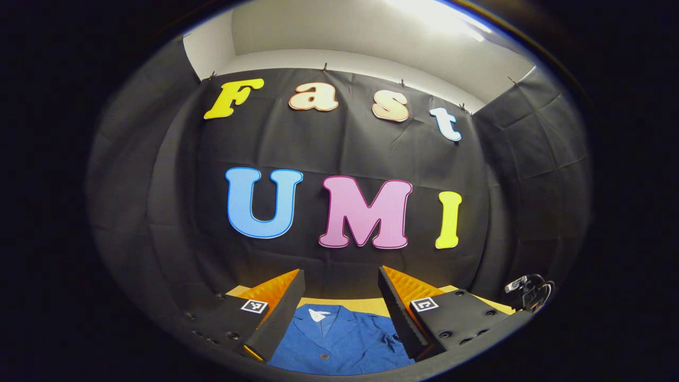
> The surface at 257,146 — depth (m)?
0.633 m.
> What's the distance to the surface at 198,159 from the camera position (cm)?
58.9 cm.
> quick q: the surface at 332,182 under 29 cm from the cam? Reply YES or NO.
NO.
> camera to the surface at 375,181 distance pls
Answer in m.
0.652 m.
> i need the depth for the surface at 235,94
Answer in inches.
24.4 in.
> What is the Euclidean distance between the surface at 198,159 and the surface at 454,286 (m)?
1.514 m.
